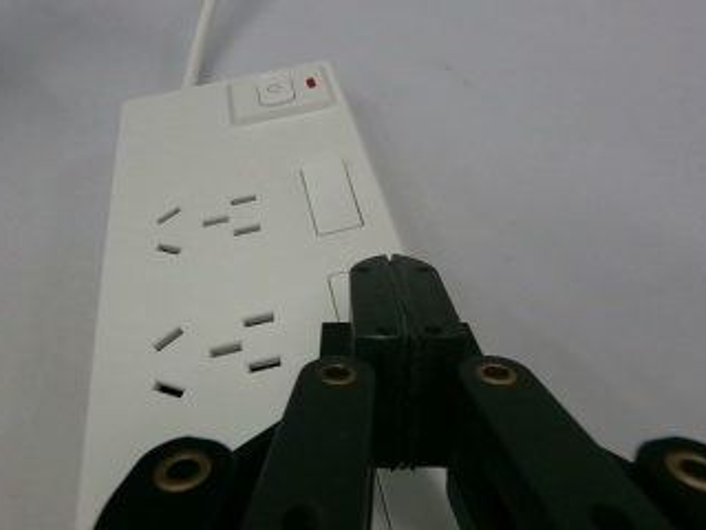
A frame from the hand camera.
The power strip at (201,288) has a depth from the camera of 5.0 in.
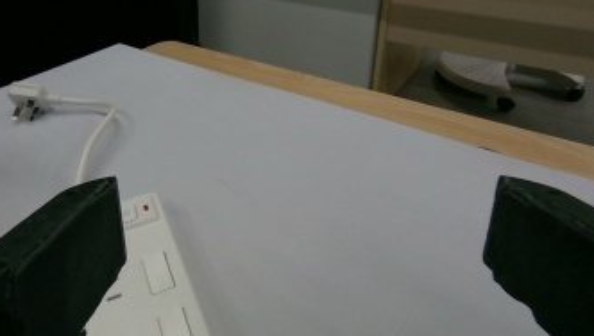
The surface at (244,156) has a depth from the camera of 14.2 in.
